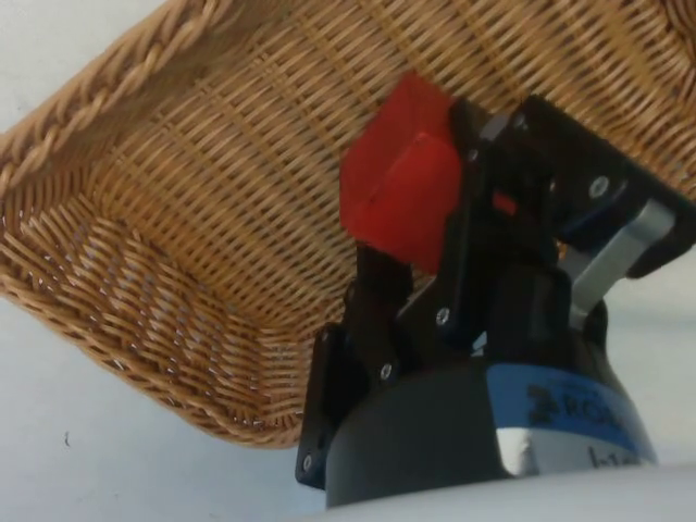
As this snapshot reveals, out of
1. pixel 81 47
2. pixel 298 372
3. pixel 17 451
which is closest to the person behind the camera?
pixel 81 47

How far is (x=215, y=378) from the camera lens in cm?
33.1

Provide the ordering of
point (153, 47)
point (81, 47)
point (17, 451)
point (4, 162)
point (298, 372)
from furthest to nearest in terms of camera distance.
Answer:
point (17, 451) → point (298, 372) → point (81, 47) → point (4, 162) → point (153, 47)

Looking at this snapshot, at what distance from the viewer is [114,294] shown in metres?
0.302

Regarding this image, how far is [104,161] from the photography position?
291mm

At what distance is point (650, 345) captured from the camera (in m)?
0.392

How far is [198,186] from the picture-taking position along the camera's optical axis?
302mm

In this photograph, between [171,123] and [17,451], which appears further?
[17,451]

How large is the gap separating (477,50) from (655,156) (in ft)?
0.297

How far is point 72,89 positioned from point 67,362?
0.217m

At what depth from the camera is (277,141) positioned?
0.289 meters

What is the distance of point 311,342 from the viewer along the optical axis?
13.85 inches

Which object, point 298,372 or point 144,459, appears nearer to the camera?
point 298,372

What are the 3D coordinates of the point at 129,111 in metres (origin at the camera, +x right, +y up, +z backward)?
(-0.083, 0.061, -0.250)

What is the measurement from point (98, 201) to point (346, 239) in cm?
11.6

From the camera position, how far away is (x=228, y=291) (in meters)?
0.342

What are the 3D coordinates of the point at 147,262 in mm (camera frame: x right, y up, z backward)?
(-98, 5, -319)

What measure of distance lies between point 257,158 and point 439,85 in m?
0.085

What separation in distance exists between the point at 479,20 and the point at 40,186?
0.185 m

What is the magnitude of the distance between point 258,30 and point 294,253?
10.9 cm

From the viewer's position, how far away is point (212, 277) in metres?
0.336

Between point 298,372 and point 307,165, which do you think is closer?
point 307,165

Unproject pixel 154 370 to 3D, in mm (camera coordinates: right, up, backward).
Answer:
(-90, -45, -308)
